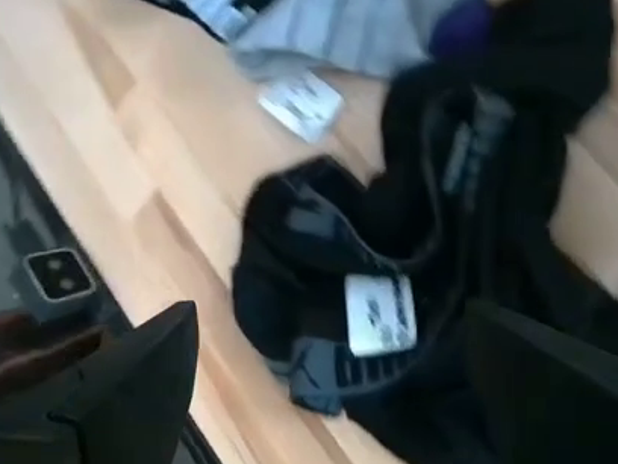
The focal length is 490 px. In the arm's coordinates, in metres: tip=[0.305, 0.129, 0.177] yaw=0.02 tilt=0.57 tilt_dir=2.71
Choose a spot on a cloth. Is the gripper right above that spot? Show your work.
Cloth: pixel (443, 223)
Where the gripper would land: (463, 242)
Error right in the image ≈ -0.010 m
Error up in the image ≈ 0.008 m
Image right, in the arm's axes = (cos(yaw), sin(yaw)) = (cos(0.02), sin(0.02)) = (1.000, 0.020)
Image up, in the arm's axes = (-sin(yaw), cos(yaw)) = (-0.020, 1.000)
Move = error right × image right + error up × image up = -0.010 × (1.000, 0.020) + 0.008 × (-0.020, 1.000) = (-0.010, 0.008) m
New position = tip + move = (0.305, 0.129) + (-0.010, 0.008) = (0.295, 0.137) m
Length of the move = √((-0.010)² + 0.008²) = 0.013 m
Lined up (within 0.02 m)? 0.013 < 0.02, so yes
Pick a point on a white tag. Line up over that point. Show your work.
White tag: pixel (382, 326)
Where the gripper would land: (463, 242)
Error right in the image ≈ -0.039 m
Error up in the image ≈ -0.047 m
Image right, in the arm's axes = (cos(yaw), sin(yaw)) = (cos(0.02), sin(0.02)) = (1.000, 0.020)
Image up, in the arm's axes = (-sin(yaw), cos(yaw)) = (-0.020, 1.000)
Move = error right × image right + error up × image up = -0.039 × (1.000, 0.020) + (-0.047) × (-0.020, 1.000) = (-0.038, -0.048) m
New position = tip + move = (0.305, 0.129) + (-0.038, -0.048) = (0.267, 0.081) m
Length of the move = √((-0.038)² + (-0.048)²) = 0.061 m
Lined up to begin with (within 0.02 m)? 0.061 ≥ 0.02, so no
